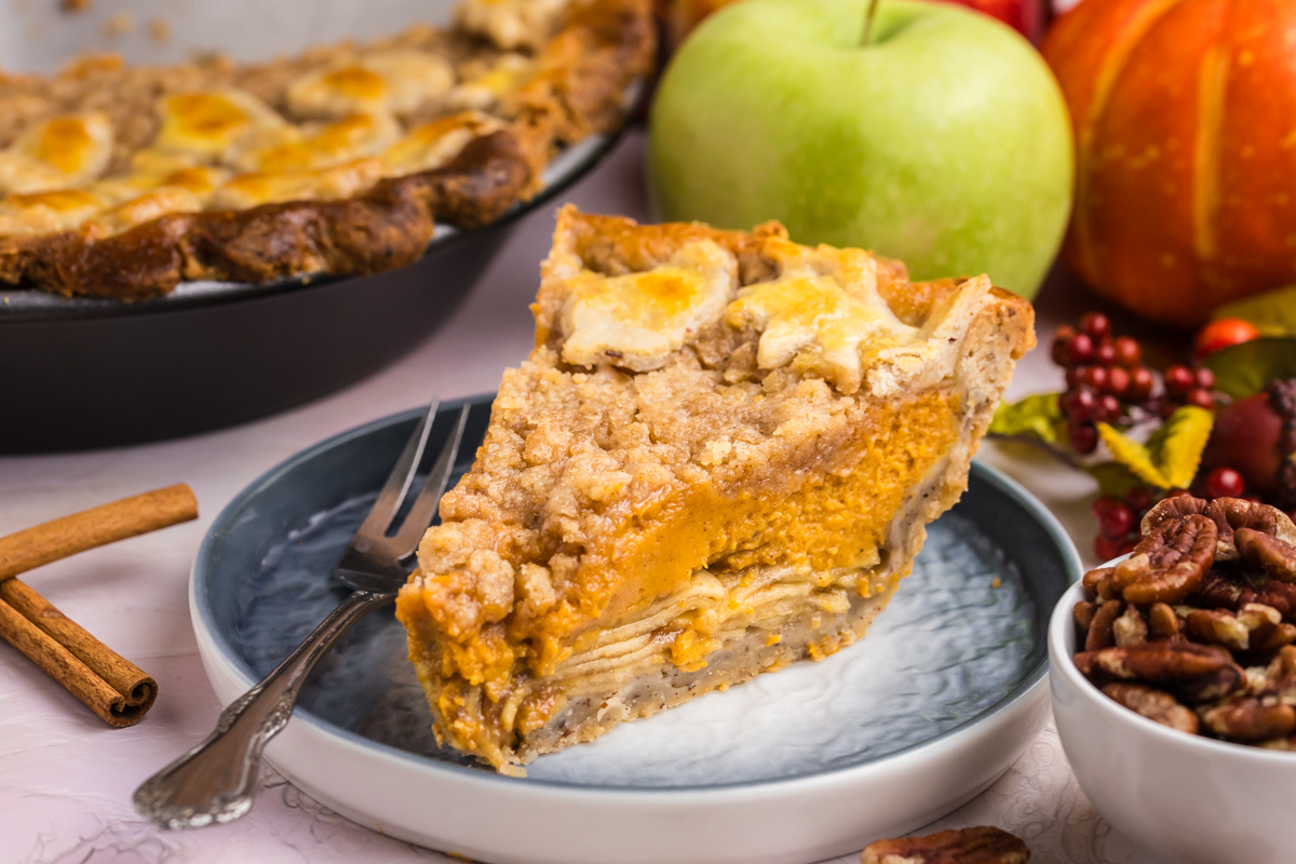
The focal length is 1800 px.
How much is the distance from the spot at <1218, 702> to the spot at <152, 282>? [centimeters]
My estimate is 23.3 centimeters.
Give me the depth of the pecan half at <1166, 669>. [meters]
That's 0.283 meters.
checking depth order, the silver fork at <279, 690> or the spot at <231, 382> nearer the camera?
Should be the silver fork at <279, 690>.
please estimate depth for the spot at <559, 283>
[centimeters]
The depth is 38.7 centimeters.
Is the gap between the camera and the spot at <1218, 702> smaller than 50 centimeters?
yes
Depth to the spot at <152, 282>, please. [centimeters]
The depth is 38.6 centimeters.
